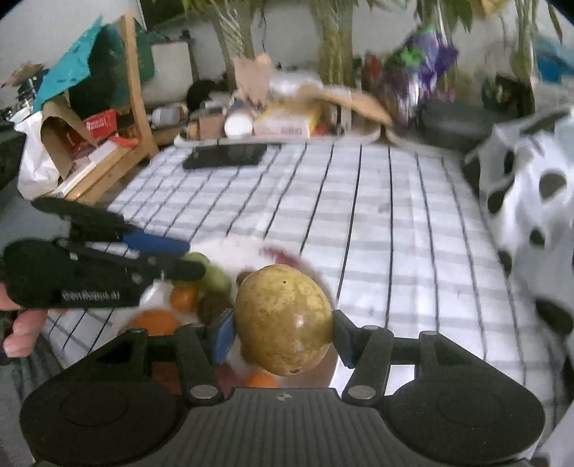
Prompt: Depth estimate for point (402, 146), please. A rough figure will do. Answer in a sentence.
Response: Its depth is about 0.39 metres.

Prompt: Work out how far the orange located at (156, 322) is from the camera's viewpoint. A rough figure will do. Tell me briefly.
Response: Roughly 0.18 metres from the viewpoint.

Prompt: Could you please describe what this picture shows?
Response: A black gripper holds a round yellow-brown item above other fruit-like items on a table with a pale, lined cloth, with a hand by a black device on the left and plants in the background.

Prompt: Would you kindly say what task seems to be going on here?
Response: A gripper seems to be picking up or putting down a round yellow-brown item over a group of fruit-like items.

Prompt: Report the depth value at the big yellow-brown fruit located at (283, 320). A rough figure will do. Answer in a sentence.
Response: The camera is 0.11 metres from the big yellow-brown fruit located at (283, 320).

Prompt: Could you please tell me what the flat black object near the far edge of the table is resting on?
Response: The flat black object is resting on the pale, line-patterned tablecloth.

